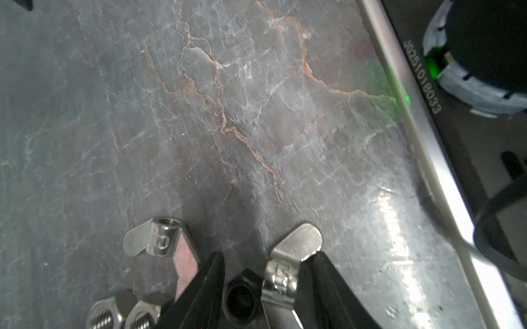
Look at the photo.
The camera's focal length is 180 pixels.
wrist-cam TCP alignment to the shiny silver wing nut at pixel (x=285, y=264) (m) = right: 0.010 and up: 0.002
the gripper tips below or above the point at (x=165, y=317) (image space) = above
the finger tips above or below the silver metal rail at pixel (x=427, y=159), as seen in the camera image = below
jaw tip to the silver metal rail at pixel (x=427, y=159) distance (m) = 0.099
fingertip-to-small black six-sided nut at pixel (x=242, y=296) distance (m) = 0.021
